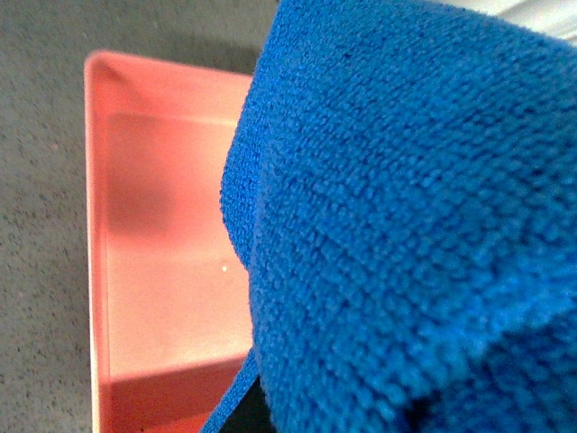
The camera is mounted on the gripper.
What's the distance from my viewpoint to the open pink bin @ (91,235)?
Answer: About 24 cm.
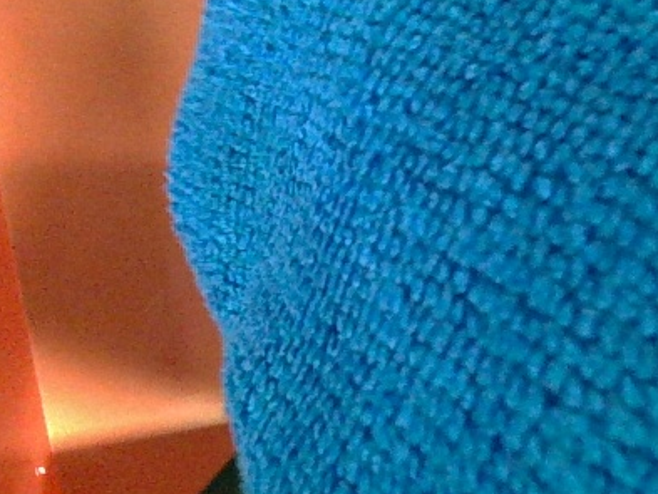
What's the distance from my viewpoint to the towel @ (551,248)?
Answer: About 6 cm.
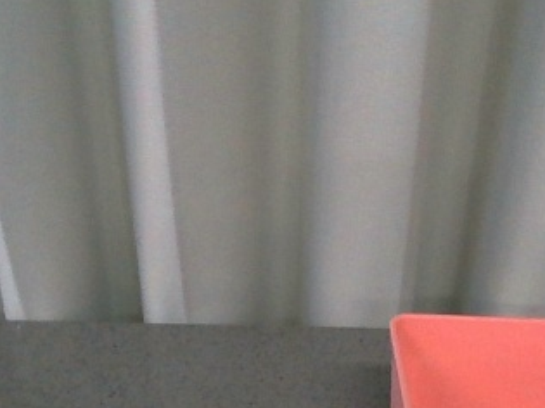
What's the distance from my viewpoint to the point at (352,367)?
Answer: About 59 cm.
